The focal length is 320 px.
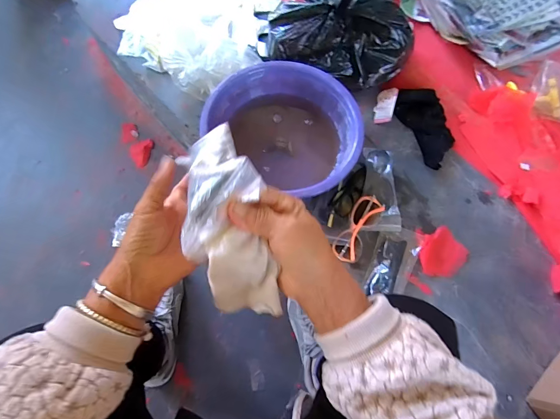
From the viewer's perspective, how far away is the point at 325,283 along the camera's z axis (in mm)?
267

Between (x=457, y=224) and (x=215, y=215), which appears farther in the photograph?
(x=457, y=224)

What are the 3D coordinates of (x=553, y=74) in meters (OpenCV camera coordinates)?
(0.649, -0.320, 0.752)

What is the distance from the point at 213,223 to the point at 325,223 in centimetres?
38.7

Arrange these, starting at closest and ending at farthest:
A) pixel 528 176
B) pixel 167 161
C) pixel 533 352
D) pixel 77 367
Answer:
1. pixel 77 367
2. pixel 167 161
3. pixel 533 352
4. pixel 528 176

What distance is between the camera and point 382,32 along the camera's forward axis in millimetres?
663

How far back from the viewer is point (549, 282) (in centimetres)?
59.4

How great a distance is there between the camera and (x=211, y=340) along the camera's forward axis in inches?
28.17

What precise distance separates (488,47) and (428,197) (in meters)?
0.441

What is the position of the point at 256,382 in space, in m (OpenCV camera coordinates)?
(-0.050, 0.378, 0.704)

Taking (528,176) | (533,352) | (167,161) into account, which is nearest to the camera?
(167,161)

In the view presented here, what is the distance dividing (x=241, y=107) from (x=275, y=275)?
0.491 m

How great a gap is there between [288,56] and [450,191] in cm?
44.8

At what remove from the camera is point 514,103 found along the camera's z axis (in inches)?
27.92

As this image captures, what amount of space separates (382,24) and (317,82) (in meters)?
0.177

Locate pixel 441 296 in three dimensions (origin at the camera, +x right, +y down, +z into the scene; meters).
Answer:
(0.299, 0.161, 0.589)

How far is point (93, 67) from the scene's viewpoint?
3.343 feet

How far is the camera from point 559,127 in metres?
0.712

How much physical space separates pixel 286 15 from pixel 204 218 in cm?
60.5

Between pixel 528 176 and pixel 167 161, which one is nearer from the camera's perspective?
pixel 167 161

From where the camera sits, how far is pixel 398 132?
721mm

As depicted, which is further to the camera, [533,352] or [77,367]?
[533,352]

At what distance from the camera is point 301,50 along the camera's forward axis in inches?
27.05
